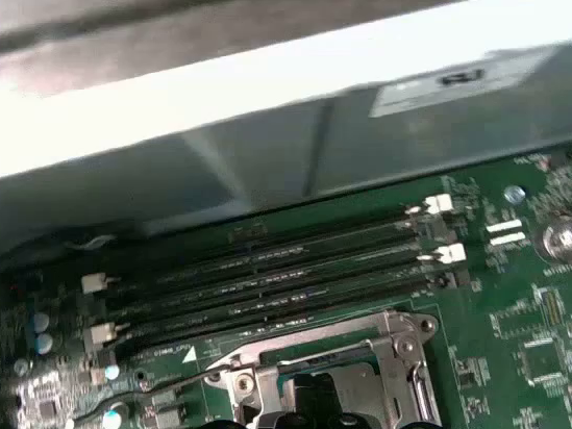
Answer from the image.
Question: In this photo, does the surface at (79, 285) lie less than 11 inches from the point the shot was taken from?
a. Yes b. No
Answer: a

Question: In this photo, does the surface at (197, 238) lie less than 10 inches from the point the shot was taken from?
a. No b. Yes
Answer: b

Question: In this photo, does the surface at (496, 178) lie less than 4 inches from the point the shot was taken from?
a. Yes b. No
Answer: b

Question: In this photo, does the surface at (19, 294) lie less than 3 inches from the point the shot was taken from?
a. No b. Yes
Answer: a

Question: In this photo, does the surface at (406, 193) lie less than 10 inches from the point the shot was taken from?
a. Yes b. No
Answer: a

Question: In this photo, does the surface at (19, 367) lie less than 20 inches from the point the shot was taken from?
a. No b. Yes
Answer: b

